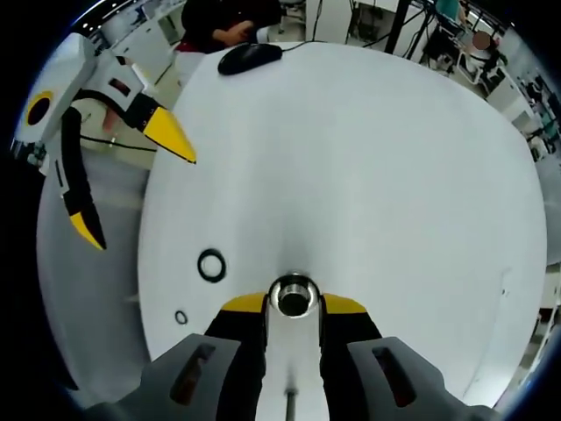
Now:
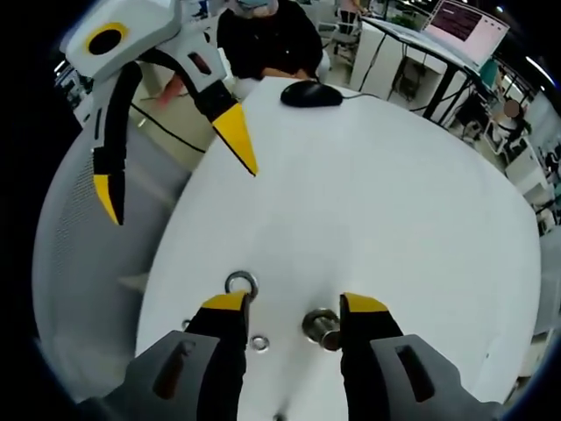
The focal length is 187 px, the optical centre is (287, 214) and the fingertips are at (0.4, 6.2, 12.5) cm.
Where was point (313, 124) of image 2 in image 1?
[255, 85]
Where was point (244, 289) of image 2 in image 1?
[216, 267]
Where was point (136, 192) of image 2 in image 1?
[108, 214]
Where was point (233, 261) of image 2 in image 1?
[201, 241]
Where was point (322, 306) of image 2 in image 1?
[297, 269]
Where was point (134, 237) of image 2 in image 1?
[117, 251]
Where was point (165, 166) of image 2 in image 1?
[125, 176]
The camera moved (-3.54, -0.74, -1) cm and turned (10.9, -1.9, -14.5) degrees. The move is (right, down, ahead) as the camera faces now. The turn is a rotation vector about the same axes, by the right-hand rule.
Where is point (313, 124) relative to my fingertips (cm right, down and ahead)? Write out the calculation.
Same point in image 1: (255, 85)
Lens distortion: too large to triangulate
Depth by eye ≈ 26.3 cm
Right of the camera ≈ 4.0 cm
Down from the camera ≈ -13.9 cm
From the fingertips = (right, down, depth) − fingertips = (4.0, -13.9, 26.3) − (0.4, 6.2, 12.5) = (3.6, -20.1, 13.8) cm
Would closing now pinch that exact spot? no
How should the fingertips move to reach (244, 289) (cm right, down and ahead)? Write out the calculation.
Same point in image 1: (216, 267)
Lens distortion: too large to triangulate
Depth by eye ≈ 17.5 cm
Right of the camera ≈ -4.3 cm
Down from the camera ≈ 7.6 cm
From the fingertips = (right, down, depth) − fingertips = (-4.3, 7.6, 17.5) − (0.4, 6.2, 12.5) = (-4.7, 1.4, 5.0) cm
Would closing now pinch that exact spot? no
